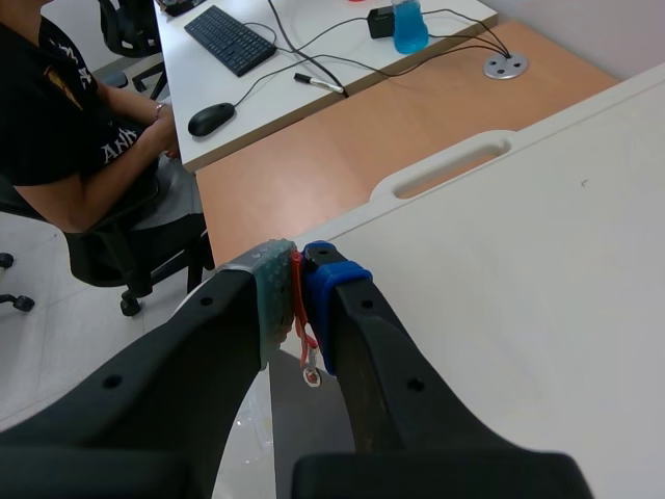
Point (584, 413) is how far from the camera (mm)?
Somewhere near 216 mm.
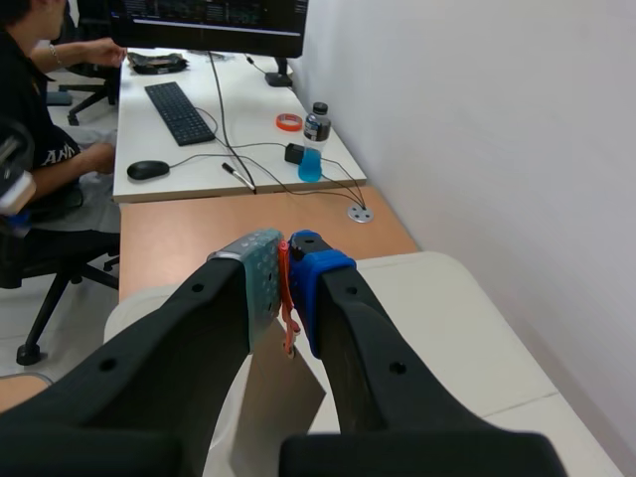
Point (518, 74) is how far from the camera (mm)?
Somewhere near 667 mm.
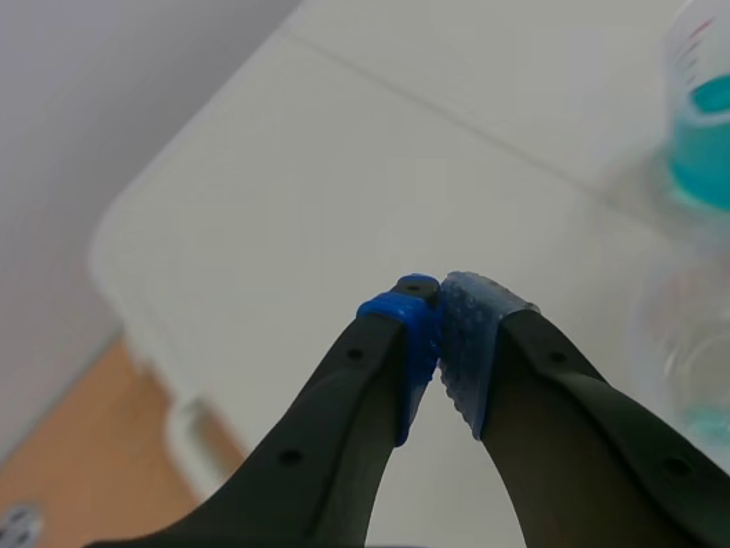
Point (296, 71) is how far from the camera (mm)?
Somewhere near 476 mm.
